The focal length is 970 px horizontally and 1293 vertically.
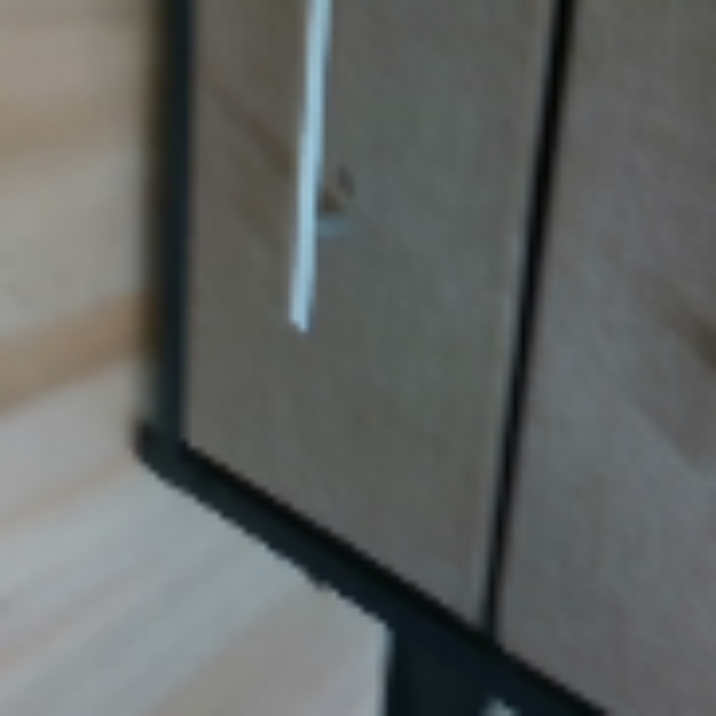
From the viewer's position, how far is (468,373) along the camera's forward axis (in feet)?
1.500

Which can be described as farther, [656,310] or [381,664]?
[381,664]

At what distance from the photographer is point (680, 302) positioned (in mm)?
392

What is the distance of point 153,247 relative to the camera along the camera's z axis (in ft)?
1.841

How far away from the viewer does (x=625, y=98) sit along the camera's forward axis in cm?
39.3

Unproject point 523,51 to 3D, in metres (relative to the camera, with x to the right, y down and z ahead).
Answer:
(0.071, -0.098, 0.416)

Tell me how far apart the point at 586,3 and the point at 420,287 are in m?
0.124

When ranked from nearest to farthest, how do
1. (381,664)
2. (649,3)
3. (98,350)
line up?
(649,3), (98,350), (381,664)

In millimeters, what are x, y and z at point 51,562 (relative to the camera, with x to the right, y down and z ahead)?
(-168, 84, 542)

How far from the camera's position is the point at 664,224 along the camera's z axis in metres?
0.391

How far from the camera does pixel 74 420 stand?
537mm

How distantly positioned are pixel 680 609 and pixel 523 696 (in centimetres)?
8.6

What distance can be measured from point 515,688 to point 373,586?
0.278ft

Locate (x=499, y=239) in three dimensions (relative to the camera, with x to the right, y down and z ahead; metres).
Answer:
(0.064, -0.040, 0.436)

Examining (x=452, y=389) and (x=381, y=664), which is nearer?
(x=452, y=389)

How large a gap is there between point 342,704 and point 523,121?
0.527 m

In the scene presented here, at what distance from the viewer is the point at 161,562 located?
0.616 meters

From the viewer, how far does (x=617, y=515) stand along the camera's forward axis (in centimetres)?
42.3

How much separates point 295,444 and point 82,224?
140 millimetres

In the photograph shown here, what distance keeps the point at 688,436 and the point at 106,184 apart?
1.023 feet

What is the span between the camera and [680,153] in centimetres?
38.3

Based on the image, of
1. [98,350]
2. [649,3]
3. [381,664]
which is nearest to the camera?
[649,3]

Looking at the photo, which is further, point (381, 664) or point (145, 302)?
point (381, 664)
